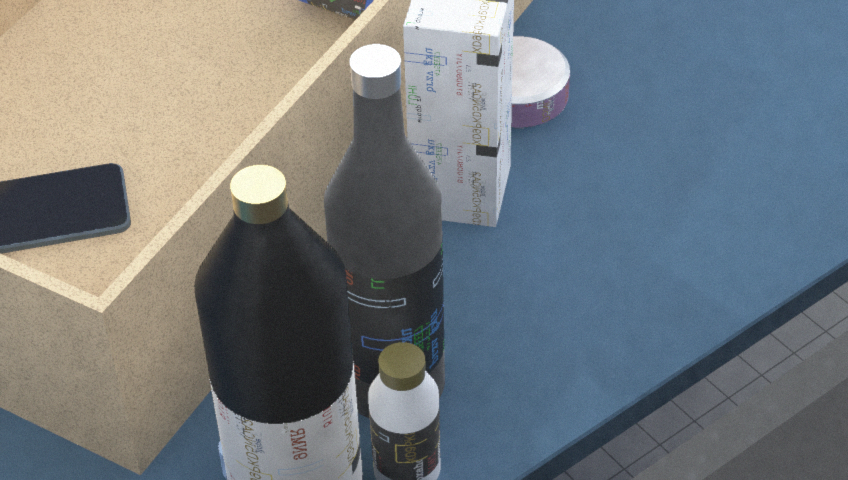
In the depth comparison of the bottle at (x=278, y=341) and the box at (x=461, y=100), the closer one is the bottle.
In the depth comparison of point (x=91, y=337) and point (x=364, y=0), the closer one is point (x=91, y=337).
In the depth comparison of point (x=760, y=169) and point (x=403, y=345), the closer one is point (x=403, y=345).
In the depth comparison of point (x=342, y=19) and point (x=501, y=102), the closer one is point (x=501, y=102).
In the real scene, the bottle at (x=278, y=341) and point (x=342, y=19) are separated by 61 centimetres, point to point.
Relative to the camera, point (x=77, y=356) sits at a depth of 110 centimetres.
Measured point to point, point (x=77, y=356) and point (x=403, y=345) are 21 centimetres apart.
